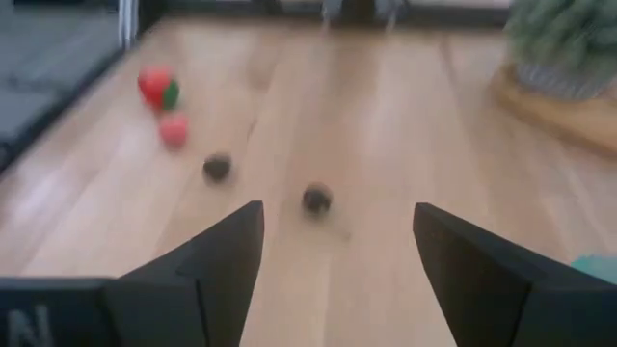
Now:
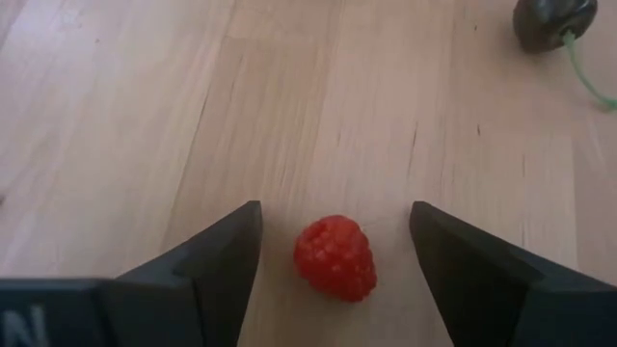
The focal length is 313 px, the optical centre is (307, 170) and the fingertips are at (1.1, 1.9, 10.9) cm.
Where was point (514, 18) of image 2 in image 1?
[303, 199]
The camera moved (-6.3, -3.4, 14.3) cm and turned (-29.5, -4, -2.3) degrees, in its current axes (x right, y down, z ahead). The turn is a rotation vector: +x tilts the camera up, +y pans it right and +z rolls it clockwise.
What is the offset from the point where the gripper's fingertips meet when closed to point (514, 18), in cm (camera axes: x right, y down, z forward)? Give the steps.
Match in image 1: (303, 199)
Lens distortion: small
Corrected for the turn = (303, 199) rotated by (29.5, 4, 2.3) degrees = (328, 29)
Disparity in x = 328 - 514 = -186 px
Pixels from centre = 328 - 307 = 21 px
Depth = (focal length · move right - pixels from centre · move ahead) / disparity = (313 · (-6.3) - 21 · 14.3) / (-186) = (-1971.9 - 300.3) / (-186) = -2272.2 / (-186) = 12.2 cm
Right of the camera ≈ 8.2 cm
Down from the camera ≈ -6.0 cm
Offset = (right, down, depth) - fingertips = (8.2, -6.0, 12.2) - (1.1, 1.9, 10.9) = (7.1, -7.9, 1.3) cm
Between the fingers? no
